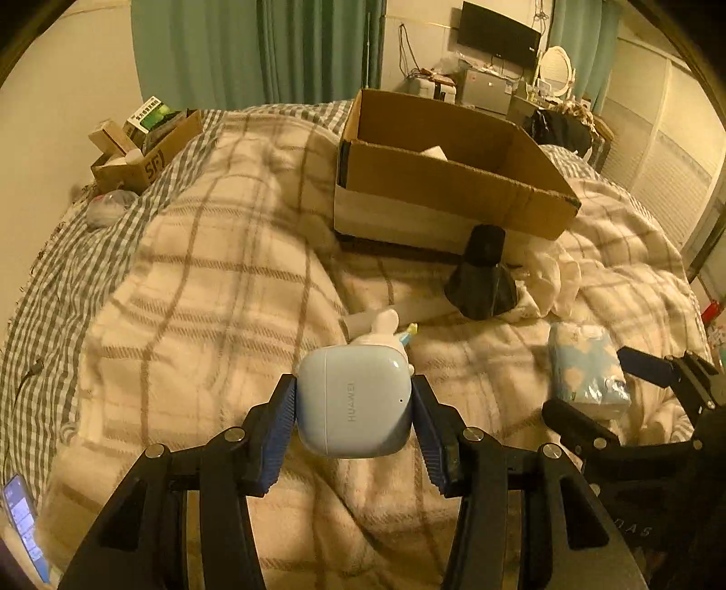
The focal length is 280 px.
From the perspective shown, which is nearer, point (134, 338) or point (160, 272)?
point (134, 338)

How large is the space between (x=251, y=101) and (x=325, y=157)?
5.977ft

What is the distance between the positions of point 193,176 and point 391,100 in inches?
10.55

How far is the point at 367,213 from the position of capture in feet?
0.706

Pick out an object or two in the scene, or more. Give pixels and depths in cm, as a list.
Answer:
- pale blue earbud case [355, 401]: 10.2 cm
- blanket [218, 290]: 18.5 cm
- cardboard box [435, 181]: 18.1 cm

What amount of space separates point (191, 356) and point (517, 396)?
0.199m

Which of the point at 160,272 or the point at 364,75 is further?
the point at 364,75

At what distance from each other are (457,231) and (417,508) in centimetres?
20.4

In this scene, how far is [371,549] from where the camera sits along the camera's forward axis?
11.3 cm

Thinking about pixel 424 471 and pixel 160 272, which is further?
pixel 160 272

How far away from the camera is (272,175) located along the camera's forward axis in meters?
0.259

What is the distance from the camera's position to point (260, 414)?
90mm

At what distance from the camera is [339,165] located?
18.6 cm

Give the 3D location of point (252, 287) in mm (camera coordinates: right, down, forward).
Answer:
(-72, -17, 192)

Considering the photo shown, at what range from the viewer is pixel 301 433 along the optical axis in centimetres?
10.4

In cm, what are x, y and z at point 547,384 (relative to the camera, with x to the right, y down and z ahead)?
(12.2, 4.6, 13.9)

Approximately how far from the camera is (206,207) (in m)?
0.192

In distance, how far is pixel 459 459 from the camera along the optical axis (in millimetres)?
68
